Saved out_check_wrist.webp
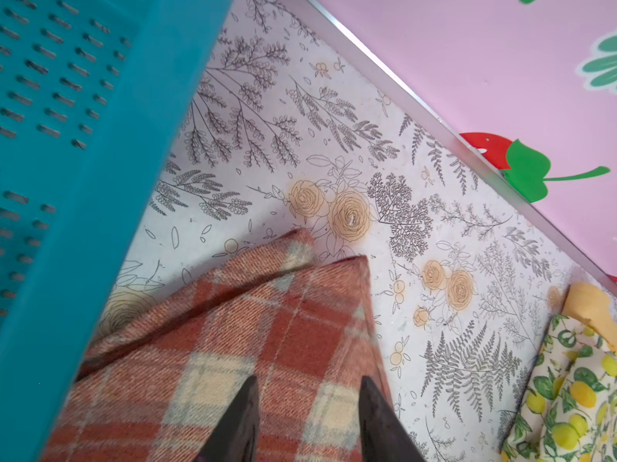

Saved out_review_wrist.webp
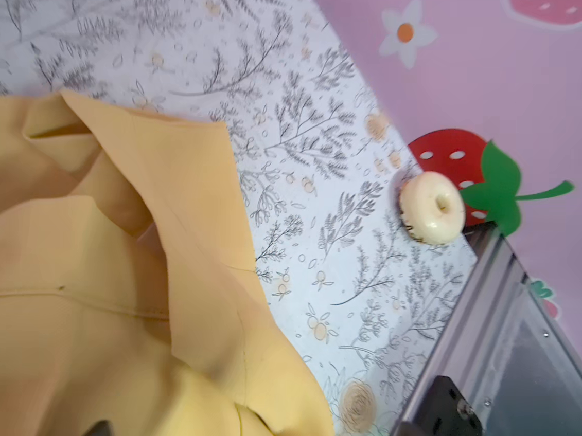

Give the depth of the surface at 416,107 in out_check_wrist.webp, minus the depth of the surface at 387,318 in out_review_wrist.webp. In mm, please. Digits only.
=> -70
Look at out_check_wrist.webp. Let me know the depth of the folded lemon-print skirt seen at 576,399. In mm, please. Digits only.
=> 262
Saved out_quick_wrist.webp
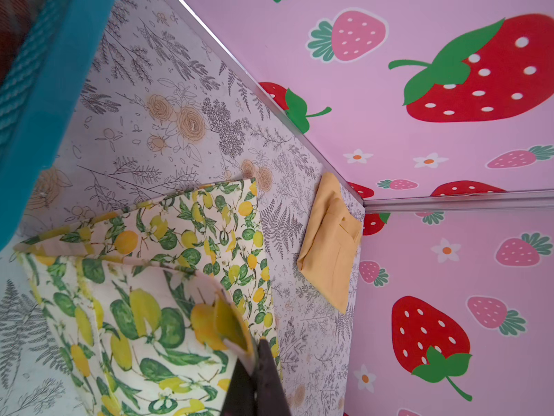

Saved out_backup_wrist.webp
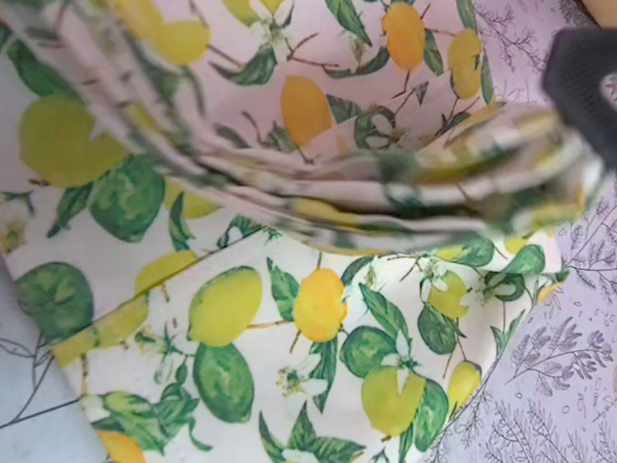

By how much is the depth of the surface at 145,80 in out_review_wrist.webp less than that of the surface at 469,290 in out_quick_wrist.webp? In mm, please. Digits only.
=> 350
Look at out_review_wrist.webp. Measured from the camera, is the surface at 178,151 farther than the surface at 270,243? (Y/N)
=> N
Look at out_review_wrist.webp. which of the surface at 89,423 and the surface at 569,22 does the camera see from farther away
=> surface at 569,22
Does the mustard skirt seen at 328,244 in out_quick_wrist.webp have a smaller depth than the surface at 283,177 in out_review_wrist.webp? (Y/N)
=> N
